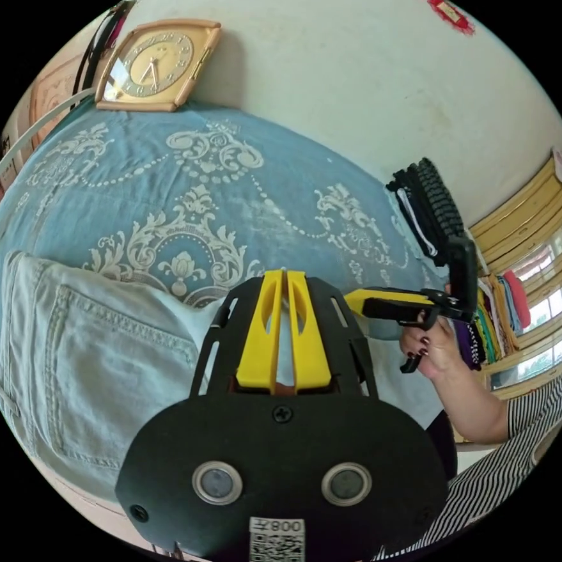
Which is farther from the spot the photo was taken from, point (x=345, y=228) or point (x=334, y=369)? point (x=345, y=228)
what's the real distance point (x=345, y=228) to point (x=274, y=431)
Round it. 0.44 m
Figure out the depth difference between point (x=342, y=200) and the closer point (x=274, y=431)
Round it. 0.42 m
